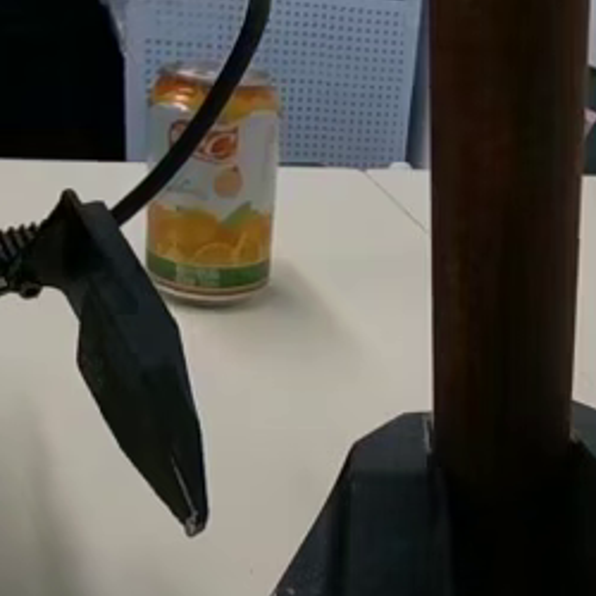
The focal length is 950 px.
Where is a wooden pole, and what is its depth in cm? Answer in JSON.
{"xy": [511, 139], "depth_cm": 7.1}
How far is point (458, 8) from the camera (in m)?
0.070
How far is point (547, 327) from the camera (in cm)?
7.6
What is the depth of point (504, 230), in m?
0.074
